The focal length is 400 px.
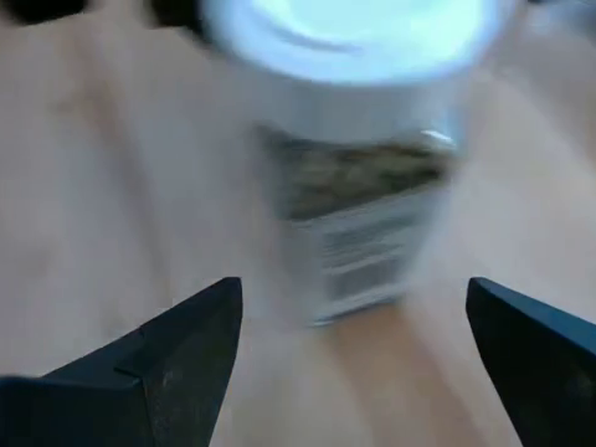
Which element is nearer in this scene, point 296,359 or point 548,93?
point 296,359

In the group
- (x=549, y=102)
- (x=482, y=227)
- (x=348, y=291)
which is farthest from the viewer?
(x=549, y=102)

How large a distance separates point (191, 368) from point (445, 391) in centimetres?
9.4

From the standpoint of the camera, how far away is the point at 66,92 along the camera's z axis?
0.748ft

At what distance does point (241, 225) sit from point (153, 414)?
11.3 cm

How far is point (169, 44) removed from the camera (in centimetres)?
24.5

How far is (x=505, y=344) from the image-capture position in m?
0.085

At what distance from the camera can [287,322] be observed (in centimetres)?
14.9

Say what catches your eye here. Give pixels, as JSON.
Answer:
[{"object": "jar", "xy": [356, 174]}]

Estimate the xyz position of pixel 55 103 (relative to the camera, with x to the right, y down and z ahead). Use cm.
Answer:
(-13.2, -6.5, 22.4)

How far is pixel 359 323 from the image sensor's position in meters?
0.146

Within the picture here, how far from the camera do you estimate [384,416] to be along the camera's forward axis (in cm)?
12.9

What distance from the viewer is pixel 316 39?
0.077m

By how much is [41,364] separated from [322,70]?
14.5 centimetres

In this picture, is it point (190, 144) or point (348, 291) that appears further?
point (190, 144)

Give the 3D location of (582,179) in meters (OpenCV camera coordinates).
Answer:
(0.127, -0.020, 0.171)

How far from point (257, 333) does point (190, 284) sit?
0.112 feet

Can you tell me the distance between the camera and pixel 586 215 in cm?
16.1
